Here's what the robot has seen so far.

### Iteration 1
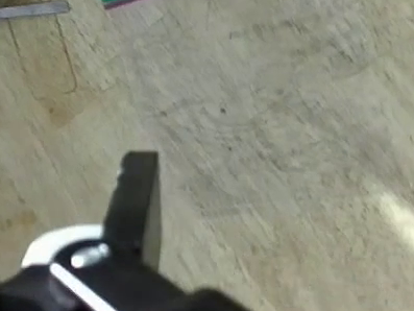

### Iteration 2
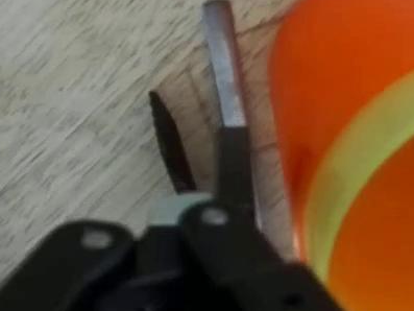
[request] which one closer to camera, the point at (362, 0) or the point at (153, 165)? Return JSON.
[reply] {"answer": "point at (362, 0)"}
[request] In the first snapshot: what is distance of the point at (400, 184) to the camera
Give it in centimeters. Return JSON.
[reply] {"answer_cm": 45.7}
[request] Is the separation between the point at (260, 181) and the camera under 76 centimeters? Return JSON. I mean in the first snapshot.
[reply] {"answer": true}
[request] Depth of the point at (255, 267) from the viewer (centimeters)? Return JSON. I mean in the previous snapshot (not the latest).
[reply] {"answer_cm": 52.0}
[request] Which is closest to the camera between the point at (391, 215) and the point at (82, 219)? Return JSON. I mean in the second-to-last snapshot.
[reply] {"answer": "point at (391, 215)"}
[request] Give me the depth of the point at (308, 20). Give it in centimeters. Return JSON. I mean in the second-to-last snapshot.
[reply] {"answer_cm": 44.6}
